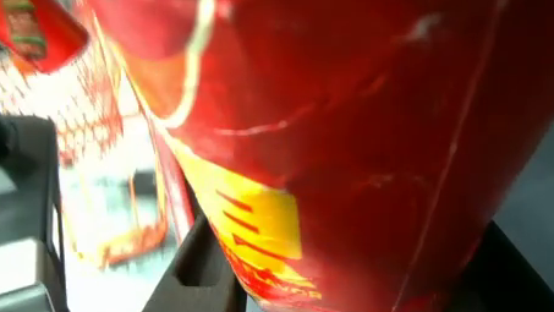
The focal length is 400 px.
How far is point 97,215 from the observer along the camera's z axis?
135.0 cm

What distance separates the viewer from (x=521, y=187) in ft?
1.08

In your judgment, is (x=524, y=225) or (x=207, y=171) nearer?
(x=207, y=171)

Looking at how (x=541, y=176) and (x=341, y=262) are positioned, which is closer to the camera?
(x=341, y=262)

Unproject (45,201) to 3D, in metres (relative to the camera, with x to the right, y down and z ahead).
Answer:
(-0.258, 0.051, 0.473)

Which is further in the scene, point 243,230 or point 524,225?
point 524,225

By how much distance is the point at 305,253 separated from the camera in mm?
63

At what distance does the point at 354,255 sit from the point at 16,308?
449 millimetres

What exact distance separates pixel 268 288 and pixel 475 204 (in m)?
0.04

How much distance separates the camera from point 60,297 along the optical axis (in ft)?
1.40

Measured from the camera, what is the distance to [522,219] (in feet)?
1.02

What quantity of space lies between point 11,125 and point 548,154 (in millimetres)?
587

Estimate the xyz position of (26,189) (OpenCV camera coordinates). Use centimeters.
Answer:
(-28.3, 3.8, 48.0)

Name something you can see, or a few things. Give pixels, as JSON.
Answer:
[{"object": "red can wall", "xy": [361, 142]}]

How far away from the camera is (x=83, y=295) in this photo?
117.9cm

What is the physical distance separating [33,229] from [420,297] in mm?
469

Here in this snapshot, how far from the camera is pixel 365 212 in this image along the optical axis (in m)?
0.05

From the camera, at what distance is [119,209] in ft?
4.47
